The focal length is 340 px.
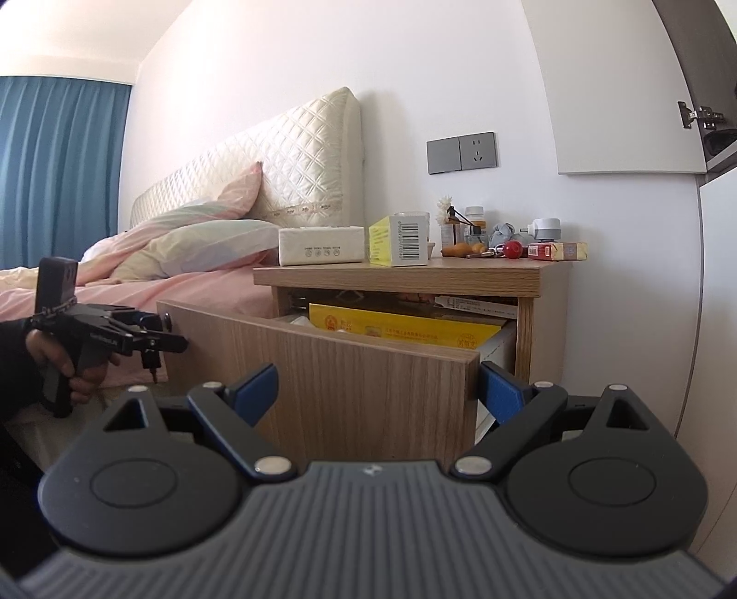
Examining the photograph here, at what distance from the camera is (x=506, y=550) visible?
36mm

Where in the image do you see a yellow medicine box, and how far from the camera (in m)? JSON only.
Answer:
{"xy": [399, 242], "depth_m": 0.341}

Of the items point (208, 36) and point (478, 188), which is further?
point (208, 36)

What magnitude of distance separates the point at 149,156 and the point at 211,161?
1.24 metres

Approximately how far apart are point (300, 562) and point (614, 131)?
78.2 cm

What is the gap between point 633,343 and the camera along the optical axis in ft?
1.86

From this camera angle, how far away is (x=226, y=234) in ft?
2.09

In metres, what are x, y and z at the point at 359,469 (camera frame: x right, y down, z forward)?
(-0.003, 0.034, 0.057)

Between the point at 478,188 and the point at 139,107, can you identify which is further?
the point at 139,107

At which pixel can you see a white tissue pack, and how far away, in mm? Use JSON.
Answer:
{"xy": [320, 247], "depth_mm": 526}

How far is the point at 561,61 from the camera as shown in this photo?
0.55 m

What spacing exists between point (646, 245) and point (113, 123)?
3.75m

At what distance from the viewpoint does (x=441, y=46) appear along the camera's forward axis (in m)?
0.73

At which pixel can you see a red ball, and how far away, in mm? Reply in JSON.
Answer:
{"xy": [512, 249], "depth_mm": 494}

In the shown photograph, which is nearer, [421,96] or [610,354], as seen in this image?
[610,354]

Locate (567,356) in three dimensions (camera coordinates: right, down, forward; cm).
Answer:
(42.4, 15.7, 65.8)

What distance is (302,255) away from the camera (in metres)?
0.52

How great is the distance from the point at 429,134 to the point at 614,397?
0.82 meters

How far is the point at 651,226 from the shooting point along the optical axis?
1.717 ft

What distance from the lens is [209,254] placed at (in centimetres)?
61.1
